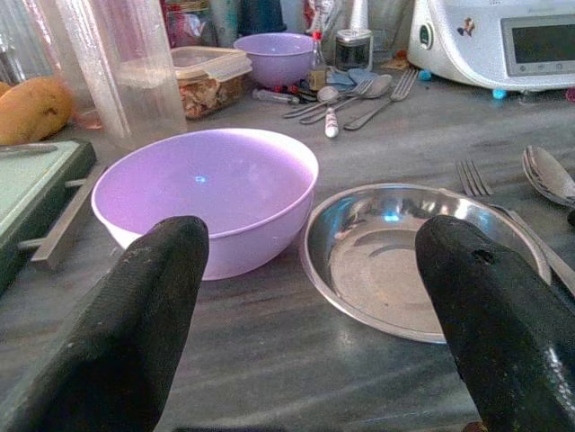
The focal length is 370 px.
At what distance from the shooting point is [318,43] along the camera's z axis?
521mm

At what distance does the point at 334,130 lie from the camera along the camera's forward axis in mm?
410

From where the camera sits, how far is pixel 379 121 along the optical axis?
0.45m

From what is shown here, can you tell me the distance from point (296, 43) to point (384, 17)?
0.19m

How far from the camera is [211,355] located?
191 mm

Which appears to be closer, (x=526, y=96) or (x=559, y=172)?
(x=559, y=172)

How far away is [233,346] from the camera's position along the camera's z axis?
0.20 m

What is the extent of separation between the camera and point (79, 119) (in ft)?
1.55

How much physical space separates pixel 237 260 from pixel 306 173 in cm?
7.7

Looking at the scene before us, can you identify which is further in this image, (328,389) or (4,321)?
(4,321)

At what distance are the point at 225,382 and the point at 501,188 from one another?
27.3 centimetres

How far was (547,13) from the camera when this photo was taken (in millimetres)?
483

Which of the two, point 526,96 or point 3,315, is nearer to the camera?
point 3,315

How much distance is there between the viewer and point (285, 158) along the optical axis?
10.31 inches

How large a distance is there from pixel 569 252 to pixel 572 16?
0.42 m

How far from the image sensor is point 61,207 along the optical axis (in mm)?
315

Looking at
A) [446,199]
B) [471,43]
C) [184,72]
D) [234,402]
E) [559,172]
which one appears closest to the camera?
[234,402]

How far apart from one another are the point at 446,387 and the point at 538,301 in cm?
13.6

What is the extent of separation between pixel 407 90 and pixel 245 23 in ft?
1.01

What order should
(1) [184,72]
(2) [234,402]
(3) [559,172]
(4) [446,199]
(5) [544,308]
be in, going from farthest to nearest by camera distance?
(1) [184,72] > (3) [559,172] > (4) [446,199] > (2) [234,402] > (5) [544,308]

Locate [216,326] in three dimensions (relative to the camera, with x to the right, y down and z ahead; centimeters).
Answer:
(-4.1, 6.5, 20.6)

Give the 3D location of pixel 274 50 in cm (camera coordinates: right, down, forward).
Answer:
(-2.3, -26.8, 59.6)

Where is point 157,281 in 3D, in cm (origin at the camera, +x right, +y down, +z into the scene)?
(-2.4, 1.3, 6.7)
